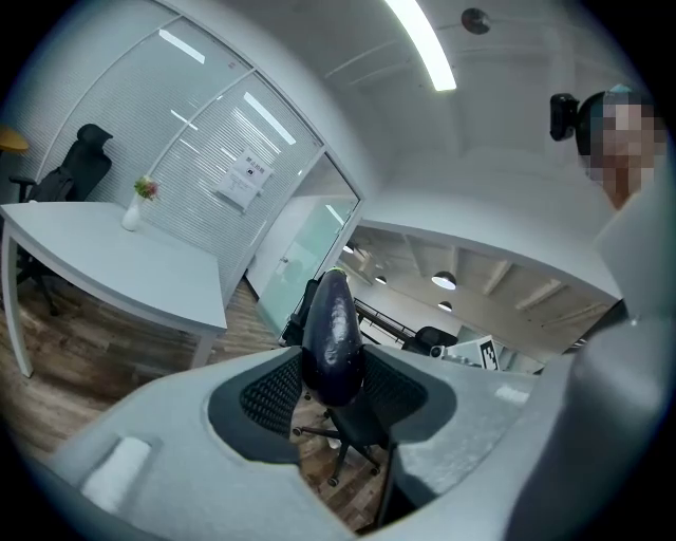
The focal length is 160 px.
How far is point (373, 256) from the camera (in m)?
5.776
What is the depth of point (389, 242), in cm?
552.0
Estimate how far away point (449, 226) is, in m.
1.549
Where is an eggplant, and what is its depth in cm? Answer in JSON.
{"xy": [332, 364], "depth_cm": 9.1}
